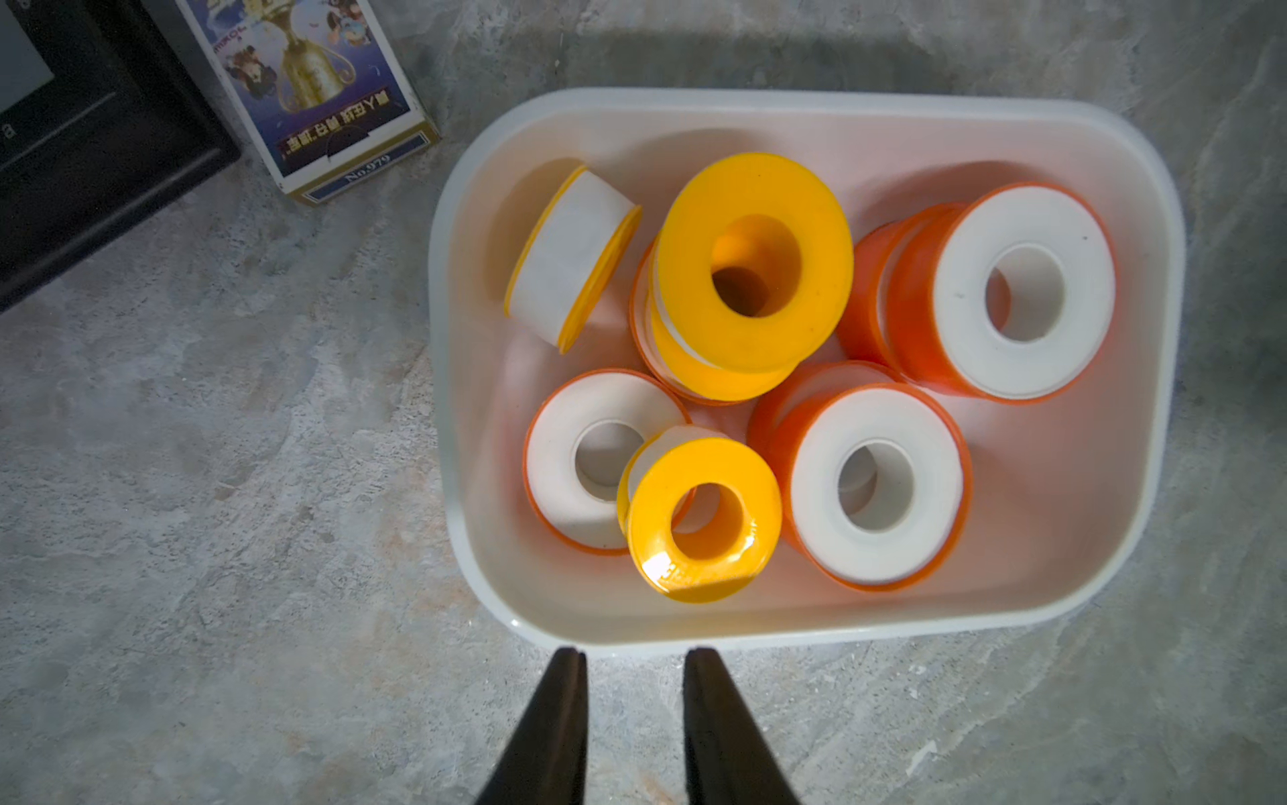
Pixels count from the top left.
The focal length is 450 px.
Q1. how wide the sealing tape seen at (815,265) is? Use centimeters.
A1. Roughly 6.5 cm.

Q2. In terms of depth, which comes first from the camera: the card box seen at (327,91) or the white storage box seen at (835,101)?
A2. The white storage box.

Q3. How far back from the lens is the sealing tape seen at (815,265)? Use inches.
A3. Roughly 5.8 in.

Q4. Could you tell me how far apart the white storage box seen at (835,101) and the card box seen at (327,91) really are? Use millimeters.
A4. Roughly 181 mm.

